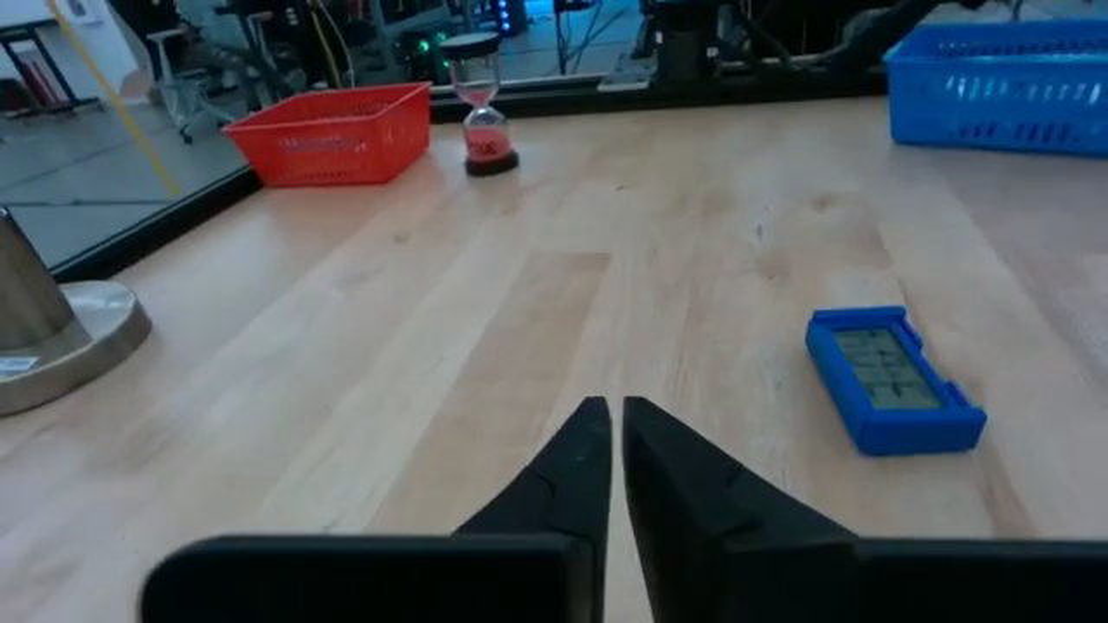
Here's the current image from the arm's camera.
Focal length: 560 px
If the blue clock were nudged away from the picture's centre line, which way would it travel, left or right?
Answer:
right
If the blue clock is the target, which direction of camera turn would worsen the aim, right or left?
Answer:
left
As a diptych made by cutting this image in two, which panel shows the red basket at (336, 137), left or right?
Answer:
left
